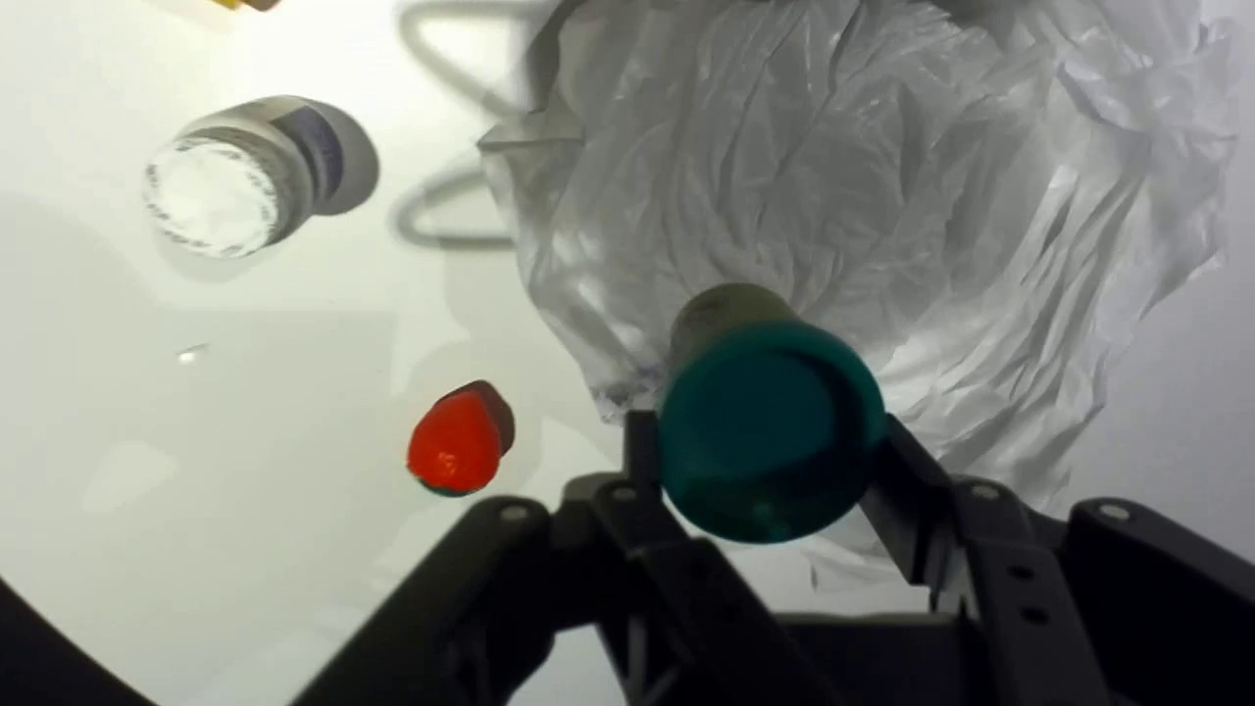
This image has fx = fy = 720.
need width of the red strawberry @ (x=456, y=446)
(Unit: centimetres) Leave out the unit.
5.8
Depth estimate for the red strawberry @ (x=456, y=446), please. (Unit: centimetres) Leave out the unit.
33.0
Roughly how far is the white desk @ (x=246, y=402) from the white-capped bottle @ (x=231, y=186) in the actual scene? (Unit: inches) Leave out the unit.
6.3
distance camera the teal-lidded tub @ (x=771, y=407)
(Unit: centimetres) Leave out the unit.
15.9
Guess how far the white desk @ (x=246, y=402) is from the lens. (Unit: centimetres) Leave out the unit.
35.1
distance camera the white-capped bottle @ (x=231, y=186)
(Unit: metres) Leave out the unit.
0.226
